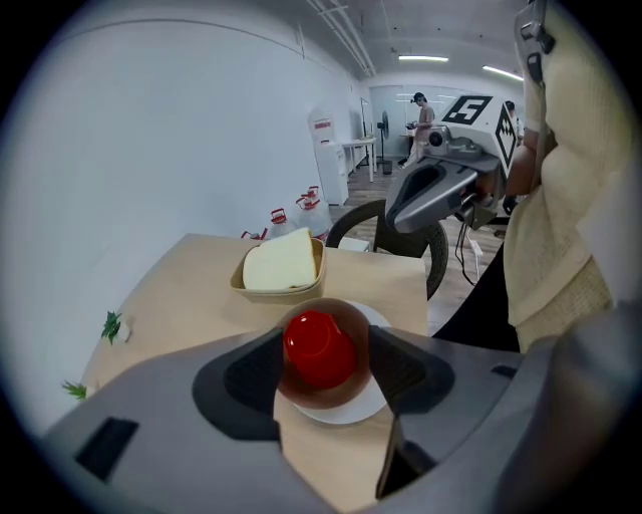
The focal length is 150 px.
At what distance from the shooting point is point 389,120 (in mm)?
2881

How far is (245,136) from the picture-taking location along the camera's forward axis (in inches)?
34.16

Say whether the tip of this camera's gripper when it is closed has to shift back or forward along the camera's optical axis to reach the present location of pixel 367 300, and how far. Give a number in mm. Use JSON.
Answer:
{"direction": "forward", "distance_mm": 119}

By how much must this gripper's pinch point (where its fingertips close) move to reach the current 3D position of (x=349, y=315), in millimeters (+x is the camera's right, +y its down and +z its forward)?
(21, 17, 57)

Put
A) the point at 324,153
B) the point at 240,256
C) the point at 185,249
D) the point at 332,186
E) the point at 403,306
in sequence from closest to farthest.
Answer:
1. the point at 403,306
2. the point at 240,256
3. the point at 185,249
4. the point at 324,153
5. the point at 332,186

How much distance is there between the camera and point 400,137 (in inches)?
120.09

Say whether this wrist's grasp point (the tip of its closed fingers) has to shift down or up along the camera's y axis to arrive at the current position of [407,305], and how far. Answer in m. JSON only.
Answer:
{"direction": "down", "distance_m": 0.024}

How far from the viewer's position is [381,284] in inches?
9.63

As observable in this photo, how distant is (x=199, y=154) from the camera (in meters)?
0.626

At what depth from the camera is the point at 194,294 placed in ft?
1.006

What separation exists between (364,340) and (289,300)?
13.2 centimetres

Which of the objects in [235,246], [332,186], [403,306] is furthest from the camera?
[332,186]

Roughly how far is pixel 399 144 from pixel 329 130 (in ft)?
9.180

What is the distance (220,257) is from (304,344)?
418mm

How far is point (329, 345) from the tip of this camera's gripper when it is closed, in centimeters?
2.2

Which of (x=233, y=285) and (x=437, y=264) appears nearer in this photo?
(x=233, y=285)

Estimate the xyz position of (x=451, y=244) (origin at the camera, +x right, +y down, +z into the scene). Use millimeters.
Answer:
(1306, -107, 1279)

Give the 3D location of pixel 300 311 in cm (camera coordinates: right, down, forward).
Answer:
(-3.0, 7.2, 18.2)

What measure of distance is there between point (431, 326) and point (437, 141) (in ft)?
3.672

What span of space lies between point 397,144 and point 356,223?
13.184ft

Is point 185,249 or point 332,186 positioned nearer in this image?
point 185,249

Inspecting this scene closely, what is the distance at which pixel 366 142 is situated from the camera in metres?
2.442

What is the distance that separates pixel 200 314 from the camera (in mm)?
259

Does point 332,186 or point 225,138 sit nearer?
point 225,138

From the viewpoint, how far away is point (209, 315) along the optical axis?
0.838 ft

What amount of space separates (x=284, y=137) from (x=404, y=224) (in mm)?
1633

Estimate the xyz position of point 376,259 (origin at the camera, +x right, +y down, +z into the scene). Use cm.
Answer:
(10.3, 0.9, 28.7)
